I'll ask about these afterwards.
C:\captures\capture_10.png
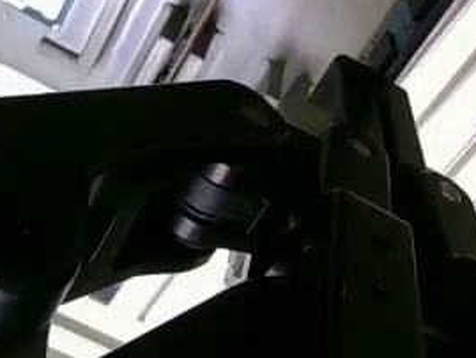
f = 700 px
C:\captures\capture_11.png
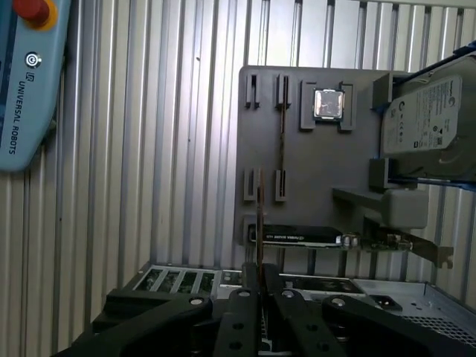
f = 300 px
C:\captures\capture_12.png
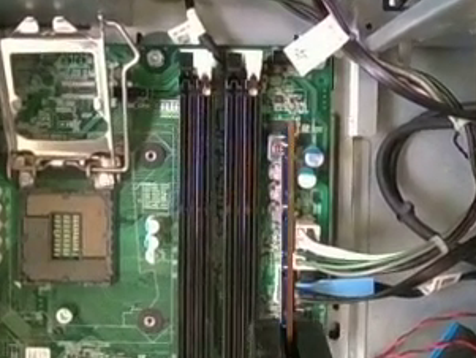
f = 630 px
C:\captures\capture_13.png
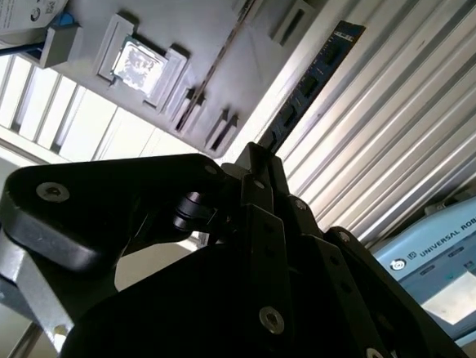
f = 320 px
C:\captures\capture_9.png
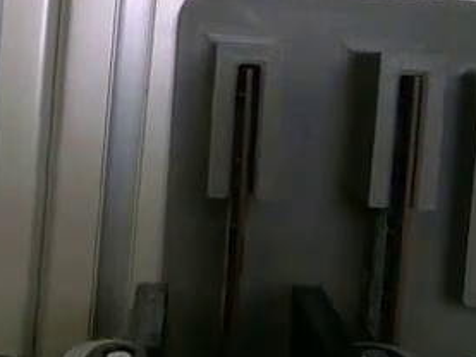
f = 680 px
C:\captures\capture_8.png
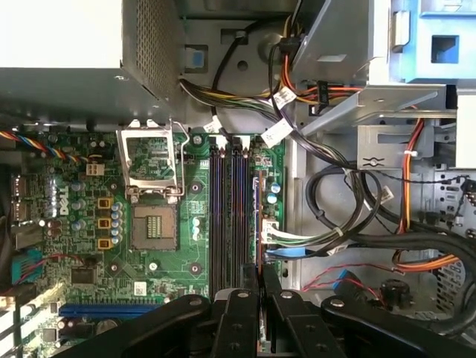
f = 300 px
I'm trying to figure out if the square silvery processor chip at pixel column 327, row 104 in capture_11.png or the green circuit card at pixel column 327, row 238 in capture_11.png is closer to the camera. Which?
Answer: The green circuit card
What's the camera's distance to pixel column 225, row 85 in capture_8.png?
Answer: About 277 millimetres
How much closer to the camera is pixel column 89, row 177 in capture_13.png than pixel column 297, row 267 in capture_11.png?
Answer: 284 millimetres
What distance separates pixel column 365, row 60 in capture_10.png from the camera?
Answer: About 165 millimetres
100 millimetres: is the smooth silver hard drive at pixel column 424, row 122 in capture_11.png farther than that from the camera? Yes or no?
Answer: Yes
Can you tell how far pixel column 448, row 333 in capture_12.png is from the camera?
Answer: About 270 millimetres
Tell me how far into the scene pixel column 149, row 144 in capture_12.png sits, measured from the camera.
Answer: About 282 millimetres
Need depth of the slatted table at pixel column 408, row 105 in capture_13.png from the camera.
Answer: About 297 millimetres
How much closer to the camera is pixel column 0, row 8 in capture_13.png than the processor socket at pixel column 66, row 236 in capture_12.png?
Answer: 99 millimetres
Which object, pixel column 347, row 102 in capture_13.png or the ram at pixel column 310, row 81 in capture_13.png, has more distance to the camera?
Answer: Pixel column 347, row 102 in capture_13.png
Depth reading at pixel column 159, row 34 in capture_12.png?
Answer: About 287 millimetres
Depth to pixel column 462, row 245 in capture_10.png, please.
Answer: About 106 millimetres
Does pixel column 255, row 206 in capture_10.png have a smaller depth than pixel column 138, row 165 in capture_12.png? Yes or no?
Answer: Yes
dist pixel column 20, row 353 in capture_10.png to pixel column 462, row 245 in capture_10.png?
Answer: About 65 millimetres
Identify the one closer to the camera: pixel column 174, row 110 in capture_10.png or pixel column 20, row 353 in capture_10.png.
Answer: Pixel column 20, row 353 in capture_10.png
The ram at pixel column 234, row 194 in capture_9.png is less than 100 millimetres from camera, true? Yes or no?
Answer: No
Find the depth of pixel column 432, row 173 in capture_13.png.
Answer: About 333 millimetres
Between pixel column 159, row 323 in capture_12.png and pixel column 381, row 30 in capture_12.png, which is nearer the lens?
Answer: Pixel column 381, row 30 in capture_12.png
